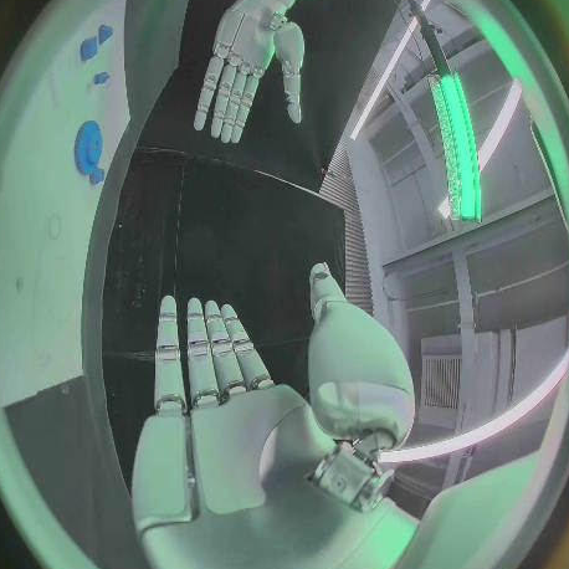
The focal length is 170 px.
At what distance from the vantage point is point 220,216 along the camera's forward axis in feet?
2.602

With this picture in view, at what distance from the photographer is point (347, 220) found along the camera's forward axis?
1447mm

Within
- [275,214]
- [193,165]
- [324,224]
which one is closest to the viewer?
[193,165]

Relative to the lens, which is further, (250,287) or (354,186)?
(354,186)

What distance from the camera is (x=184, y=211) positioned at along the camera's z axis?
2.289 feet

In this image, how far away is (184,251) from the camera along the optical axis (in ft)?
2.278

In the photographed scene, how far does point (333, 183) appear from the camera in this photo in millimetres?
1414

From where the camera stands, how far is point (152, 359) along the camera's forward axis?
55.6 cm

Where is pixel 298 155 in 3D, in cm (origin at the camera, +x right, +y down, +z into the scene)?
(9.5, -65.6, 95.8)

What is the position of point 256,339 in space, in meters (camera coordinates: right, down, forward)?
(-0.144, 0.229, 0.843)

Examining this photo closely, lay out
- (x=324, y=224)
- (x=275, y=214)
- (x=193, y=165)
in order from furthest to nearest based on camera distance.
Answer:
(x=324, y=224)
(x=275, y=214)
(x=193, y=165)

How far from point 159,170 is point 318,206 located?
1.011 m

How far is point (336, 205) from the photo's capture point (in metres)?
1.278

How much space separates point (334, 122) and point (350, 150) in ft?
3.520

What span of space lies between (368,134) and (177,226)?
3.079 meters

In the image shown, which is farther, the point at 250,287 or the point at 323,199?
the point at 323,199

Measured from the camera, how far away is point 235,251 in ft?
2.705

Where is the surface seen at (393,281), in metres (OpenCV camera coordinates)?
(1.283, -0.034, 1.759)

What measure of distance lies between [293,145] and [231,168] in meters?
0.394

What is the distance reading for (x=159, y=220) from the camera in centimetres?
63.1

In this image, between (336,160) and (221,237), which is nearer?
(221,237)

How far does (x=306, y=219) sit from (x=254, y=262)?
44.9cm

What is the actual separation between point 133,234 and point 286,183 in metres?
0.899
